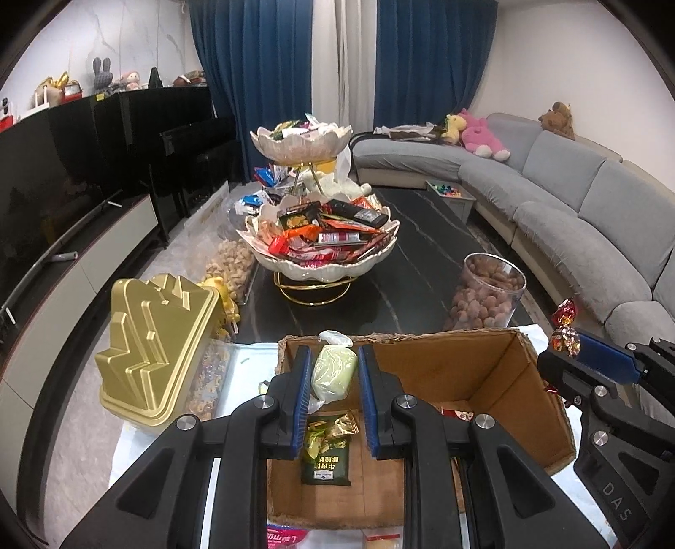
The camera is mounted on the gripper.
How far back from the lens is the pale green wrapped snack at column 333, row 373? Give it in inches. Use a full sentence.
The camera is separated from the pale green wrapped snack at column 333, row 373 by 4 in.
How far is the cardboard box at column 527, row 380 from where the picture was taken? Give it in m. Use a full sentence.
The distance from the camera to the cardboard box at column 527, row 380 is 0.19 m.
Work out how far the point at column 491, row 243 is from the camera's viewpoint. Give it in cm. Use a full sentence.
The point at column 491, row 243 sits 141 cm from the camera.
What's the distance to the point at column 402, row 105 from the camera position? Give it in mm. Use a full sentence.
The camera sees the point at column 402, row 105 at a depth of 1992 mm.
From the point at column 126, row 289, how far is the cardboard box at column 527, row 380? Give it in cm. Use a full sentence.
The actual distance between the point at column 126, row 289 and the cardboard box at column 527, row 380 is close to 41 cm.
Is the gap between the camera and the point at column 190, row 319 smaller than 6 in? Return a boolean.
False
